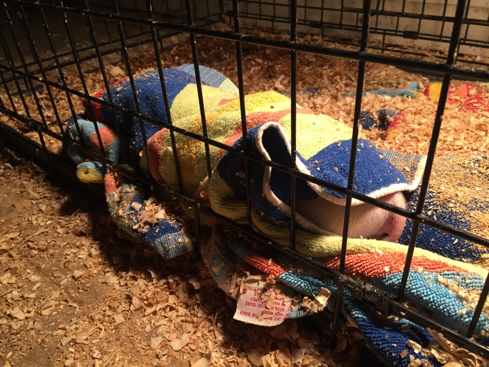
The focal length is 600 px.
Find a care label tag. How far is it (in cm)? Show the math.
Position in the image: (263, 303)
Edge pixels: (237, 304), (291, 301)
Size in the image = √((291 - 237)² + (304 - 301)²) = 54 px
Physical size ≈ 4.0 cm
Distance from the camera = focal length · physical size / size in the image = 600 · 4.0 / 54 = 44.4 cm
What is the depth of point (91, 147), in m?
0.58
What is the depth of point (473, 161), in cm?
51.0
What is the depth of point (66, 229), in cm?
58.3
